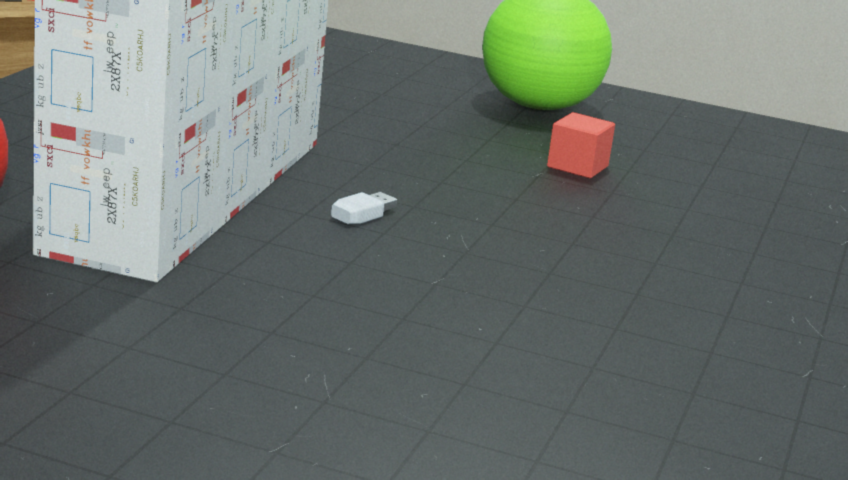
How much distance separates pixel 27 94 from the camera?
0.860 metres

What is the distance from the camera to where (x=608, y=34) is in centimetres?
91.9

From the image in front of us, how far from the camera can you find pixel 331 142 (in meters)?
0.840

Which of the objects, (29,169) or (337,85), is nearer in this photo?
(29,169)

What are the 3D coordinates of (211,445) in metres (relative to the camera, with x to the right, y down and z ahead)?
(-0.075, 0.073, 0.527)

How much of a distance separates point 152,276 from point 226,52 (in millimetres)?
107

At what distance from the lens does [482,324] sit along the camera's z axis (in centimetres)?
64.2

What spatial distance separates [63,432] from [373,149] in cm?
34.8

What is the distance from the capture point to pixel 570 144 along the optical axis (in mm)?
829

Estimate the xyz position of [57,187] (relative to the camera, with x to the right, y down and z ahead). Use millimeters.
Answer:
(-158, -23, 642)

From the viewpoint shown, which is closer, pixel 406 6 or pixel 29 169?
pixel 29 169

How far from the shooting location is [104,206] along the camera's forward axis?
0.639 meters

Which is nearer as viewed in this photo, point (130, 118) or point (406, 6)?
point (130, 118)

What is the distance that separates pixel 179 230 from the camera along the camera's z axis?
2.159 ft

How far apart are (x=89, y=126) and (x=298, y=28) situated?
0.166 m

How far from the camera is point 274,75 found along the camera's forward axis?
0.740 metres

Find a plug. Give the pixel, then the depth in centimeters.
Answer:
[362,207], 73.0 centimeters

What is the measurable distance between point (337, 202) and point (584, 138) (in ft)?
0.536
